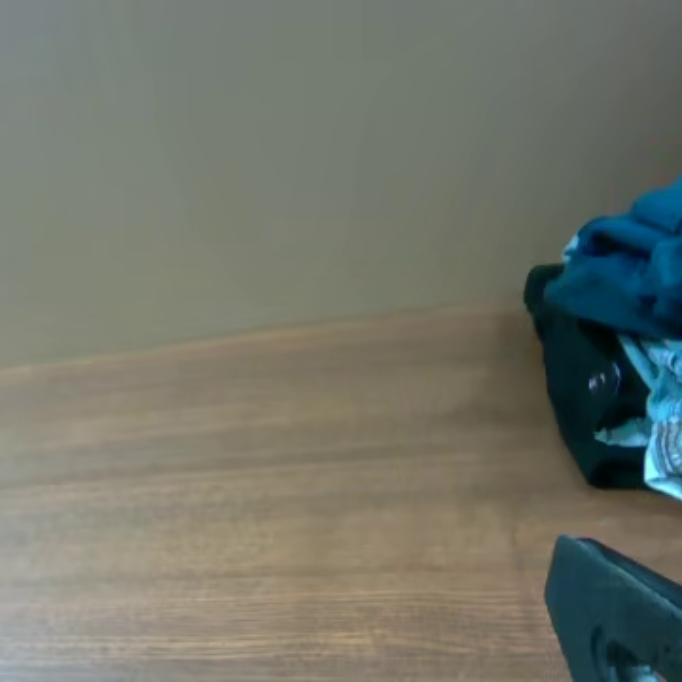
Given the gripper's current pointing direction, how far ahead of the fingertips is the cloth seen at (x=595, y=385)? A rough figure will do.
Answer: 26 cm
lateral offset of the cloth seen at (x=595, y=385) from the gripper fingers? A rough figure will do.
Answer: right by 20 cm
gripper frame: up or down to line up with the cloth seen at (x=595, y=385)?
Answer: down
